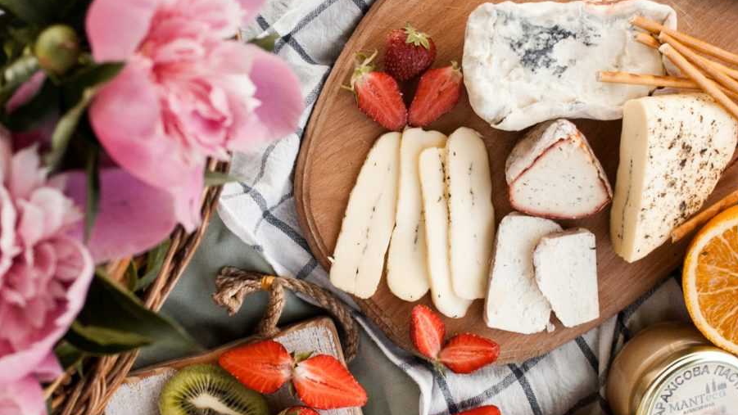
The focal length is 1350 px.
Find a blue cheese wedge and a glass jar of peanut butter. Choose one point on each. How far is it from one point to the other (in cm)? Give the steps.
Blue cheese wedge: at (556, 59), depth ≈ 66.6 cm
Glass jar of peanut butter: at (683, 399), depth ≈ 66.9 cm
Difference in the image plane ≈ 18.0 cm
Depth difference = 66.9 - 66.6 = 0.3 cm
Total distance = √(difference in the image plane² + depth difference²) = √(18.0² + 0.3²) = 18.0 cm
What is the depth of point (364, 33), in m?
0.683
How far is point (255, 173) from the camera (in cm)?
67.6
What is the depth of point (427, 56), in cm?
67.7
